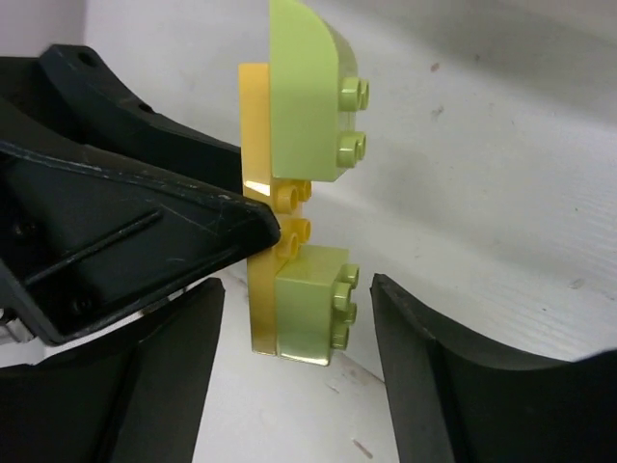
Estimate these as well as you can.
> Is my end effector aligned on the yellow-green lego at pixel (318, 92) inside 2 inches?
No
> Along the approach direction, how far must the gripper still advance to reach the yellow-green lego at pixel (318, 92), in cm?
Approximately 1.2 centimetres.
